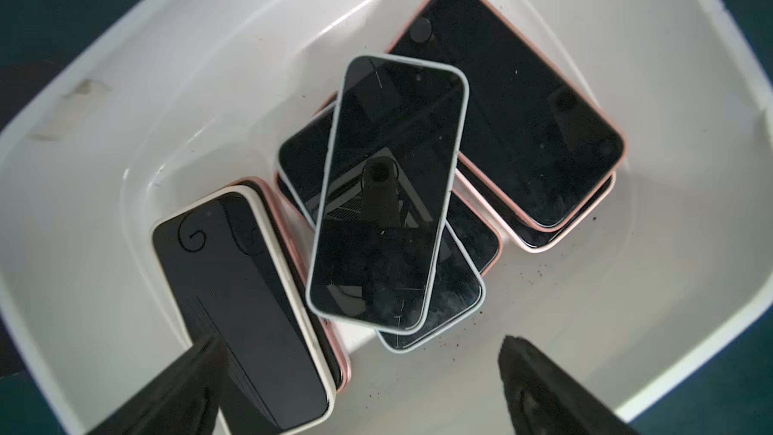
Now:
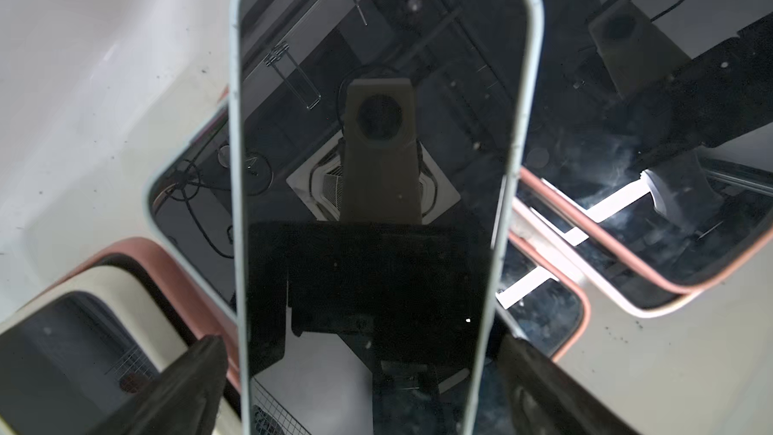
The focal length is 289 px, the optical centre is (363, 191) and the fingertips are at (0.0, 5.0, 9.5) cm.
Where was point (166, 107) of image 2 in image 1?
[280, 112]
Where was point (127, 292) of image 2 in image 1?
[257, 200]
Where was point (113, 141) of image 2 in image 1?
[245, 127]
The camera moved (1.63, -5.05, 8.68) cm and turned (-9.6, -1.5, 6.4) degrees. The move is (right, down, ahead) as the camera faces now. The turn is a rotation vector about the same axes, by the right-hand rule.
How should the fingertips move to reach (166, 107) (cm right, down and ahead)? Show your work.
In image 1: (280, 112)
Lens distortion: small
With the camera's turn undone = (280, 112) rotated by (9.6, 1.5, -6.4) degrees = (272, 68)
Shift in x = 272 - 166 = 106 px
Pixels from centre = 272 - 363 = -91 px
Depth = (focal length · move right - pixels from centre · move ahead) / shift = (289 · 1.63 - (-91) · 8.68) / 106 = (471.07 - (-789.88)) / 106 = 1260.95 / 106 = 11.9 cm
Right of the camera ≈ -8.1 cm
Down from the camera ≈ -3.2 cm
From the fingertips = (right, down, depth) - fingertips = (-8.1, -3.2, 11.9) - (0.0, 5.0, 9.5) = (-8.1, -8.2, 2.4) cm
Is that point where the fingertips would close? no
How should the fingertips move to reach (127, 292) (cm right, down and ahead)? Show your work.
In image 1: (257, 200)
Lens distortion: small
With the camera's turn undone = (257, 200) rotated by (9.6, 1.5, -6.4) degrees = (264, 163)
Shift in x = 264 - 127 = 137 px
Pixels from centre = 264 - 363 = -99 px
Depth = (focal length · move right - pixels from centre · move ahead) / shift = (289 · 1.63 - (-99) · 8.68) / 137 = (471.07 - (-859.32)) / 137 = 1330.39 / 137 = 9.7 cm
Right of the camera ≈ -7.9 cm
Down from the camera ≈ 3.2 cm
From the fingertips = (right, down, depth) - fingertips = (-7.9, 3.2, 9.7) - (0.0, 5.0, 9.5) = (-7.9, -1.8, 0.2) cm
Is that point where the fingertips would close? no
